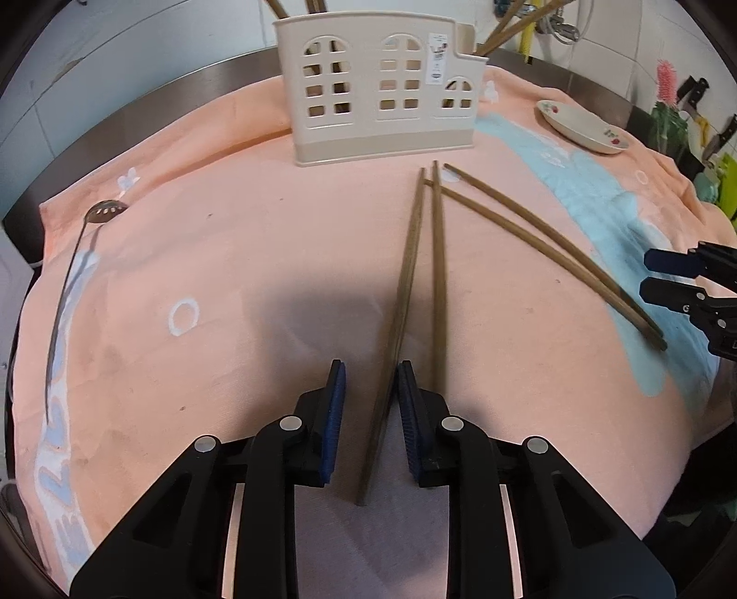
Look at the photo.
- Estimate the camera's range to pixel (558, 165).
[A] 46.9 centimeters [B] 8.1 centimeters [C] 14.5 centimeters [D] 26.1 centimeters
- [D]
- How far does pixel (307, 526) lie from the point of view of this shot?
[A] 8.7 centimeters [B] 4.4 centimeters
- [A]
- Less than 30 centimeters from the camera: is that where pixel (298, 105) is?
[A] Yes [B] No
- [A]
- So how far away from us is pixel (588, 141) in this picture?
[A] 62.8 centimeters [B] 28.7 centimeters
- [B]
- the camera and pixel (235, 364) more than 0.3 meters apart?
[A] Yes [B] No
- [B]
